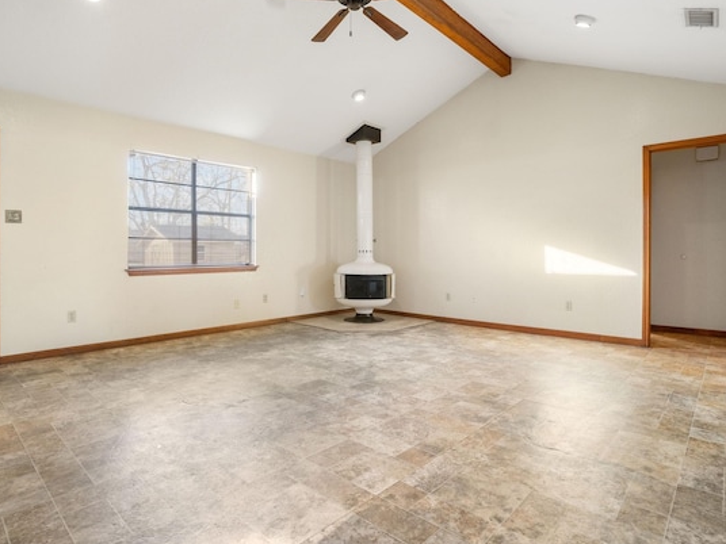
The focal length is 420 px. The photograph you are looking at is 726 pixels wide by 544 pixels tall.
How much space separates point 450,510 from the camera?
1.69 m

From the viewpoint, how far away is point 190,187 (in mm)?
5334

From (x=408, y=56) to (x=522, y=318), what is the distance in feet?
11.9

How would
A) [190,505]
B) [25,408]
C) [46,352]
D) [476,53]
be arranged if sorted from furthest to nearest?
[476,53] > [46,352] > [25,408] > [190,505]

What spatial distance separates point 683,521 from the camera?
1.62m

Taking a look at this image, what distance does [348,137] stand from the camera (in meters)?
6.31

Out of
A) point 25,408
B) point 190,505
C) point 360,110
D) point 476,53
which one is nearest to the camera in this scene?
point 190,505

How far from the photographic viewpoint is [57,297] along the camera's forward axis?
13.7ft

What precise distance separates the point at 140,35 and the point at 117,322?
290cm

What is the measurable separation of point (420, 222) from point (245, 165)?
276cm

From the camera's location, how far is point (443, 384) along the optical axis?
10.9 ft

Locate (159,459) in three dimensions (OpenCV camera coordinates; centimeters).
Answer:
(-103, 95, 212)

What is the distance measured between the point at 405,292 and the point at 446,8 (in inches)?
158

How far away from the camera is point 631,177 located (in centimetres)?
470

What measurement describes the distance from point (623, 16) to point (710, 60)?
3.20ft

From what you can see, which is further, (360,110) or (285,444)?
(360,110)

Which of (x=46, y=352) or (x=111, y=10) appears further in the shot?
(x=46, y=352)

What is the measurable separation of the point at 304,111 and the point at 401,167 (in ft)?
6.56

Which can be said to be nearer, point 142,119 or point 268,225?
point 142,119

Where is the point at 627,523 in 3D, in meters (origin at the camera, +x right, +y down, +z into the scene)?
(1.01, 0.96, 1.61)

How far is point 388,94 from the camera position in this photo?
5646 mm

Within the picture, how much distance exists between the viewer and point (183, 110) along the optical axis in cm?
477

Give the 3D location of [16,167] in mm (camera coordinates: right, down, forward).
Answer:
(-3252, -988, 3910)
